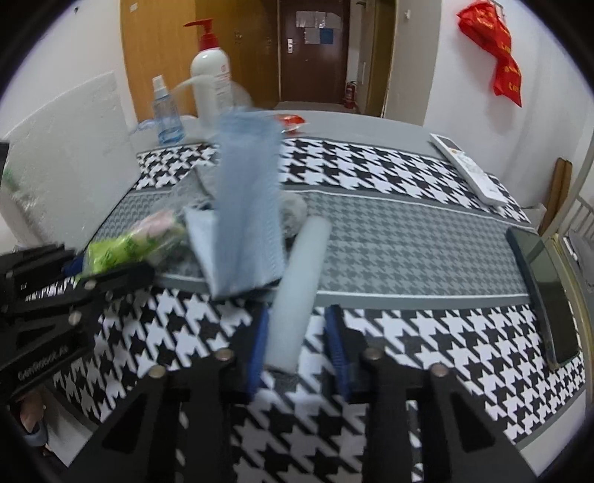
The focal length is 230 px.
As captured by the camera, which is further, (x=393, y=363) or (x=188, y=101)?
(x=188, y=101)

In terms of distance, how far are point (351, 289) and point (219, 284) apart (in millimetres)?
81

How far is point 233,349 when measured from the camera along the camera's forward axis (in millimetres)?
86

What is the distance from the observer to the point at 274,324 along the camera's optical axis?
0.388ft

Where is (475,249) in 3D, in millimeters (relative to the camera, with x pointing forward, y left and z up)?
(164, -165, 3)

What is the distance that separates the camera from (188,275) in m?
0.15

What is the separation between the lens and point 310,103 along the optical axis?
3029mm

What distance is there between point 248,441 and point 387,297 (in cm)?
12.0

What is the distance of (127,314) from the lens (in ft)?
0.41

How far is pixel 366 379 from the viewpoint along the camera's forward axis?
0.230ft

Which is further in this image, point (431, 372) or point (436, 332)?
point (436, 332)

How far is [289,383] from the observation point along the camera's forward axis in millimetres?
106

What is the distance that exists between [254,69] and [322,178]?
7.967 ft

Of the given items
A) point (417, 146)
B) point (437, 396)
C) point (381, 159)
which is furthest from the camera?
point (417, 146)

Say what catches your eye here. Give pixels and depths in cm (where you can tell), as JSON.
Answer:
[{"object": "dark phone", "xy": [544, 294]}, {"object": "remote control", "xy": [470, 169], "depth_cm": 23.0}, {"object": "pale foam roll", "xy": [299, 294], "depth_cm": 12.8}]

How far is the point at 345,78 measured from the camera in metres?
2.75

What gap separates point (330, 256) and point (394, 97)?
183.8cm

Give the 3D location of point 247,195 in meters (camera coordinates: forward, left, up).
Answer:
(0.105, 0.024, 0.028)
